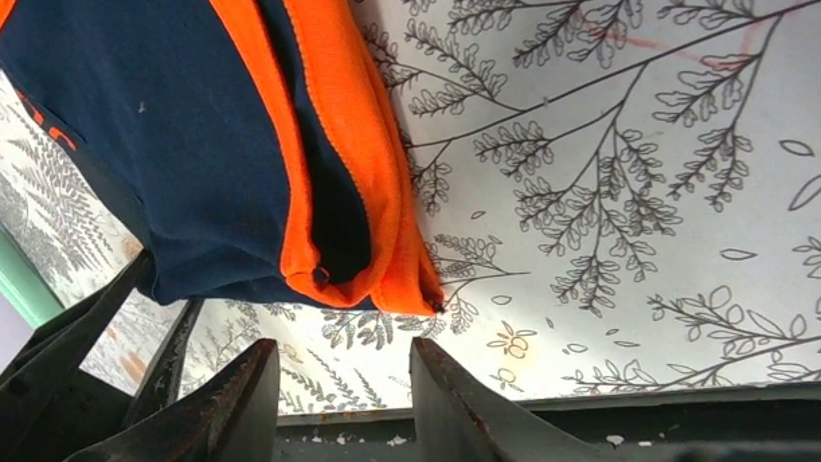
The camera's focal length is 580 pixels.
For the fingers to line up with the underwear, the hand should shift 0.05 metres left.
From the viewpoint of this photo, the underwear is 0.17 metres away.
